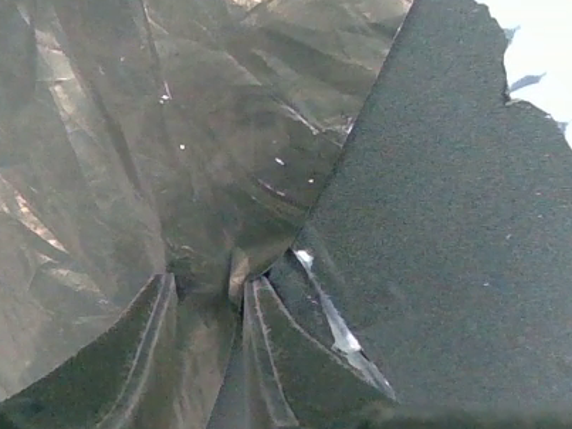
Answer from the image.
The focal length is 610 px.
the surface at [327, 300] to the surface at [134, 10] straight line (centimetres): 7.9
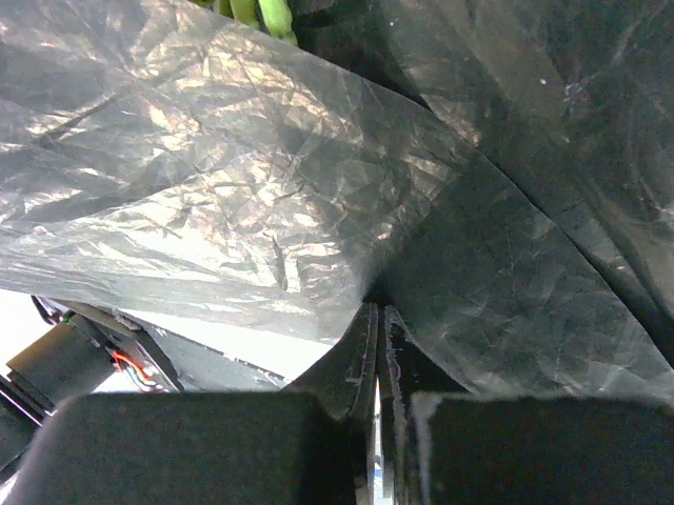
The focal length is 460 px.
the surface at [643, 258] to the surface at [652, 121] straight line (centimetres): 2.8
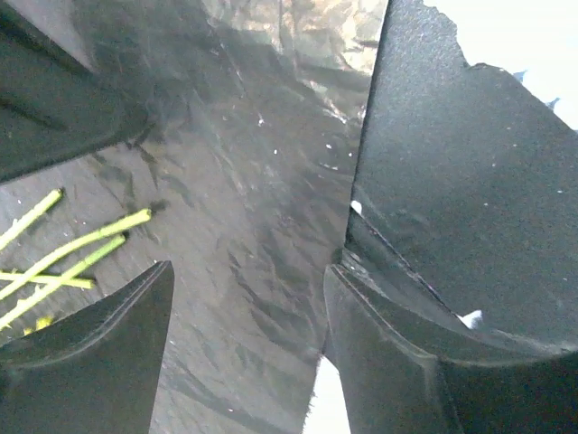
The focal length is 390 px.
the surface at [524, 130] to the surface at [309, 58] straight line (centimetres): 6.7
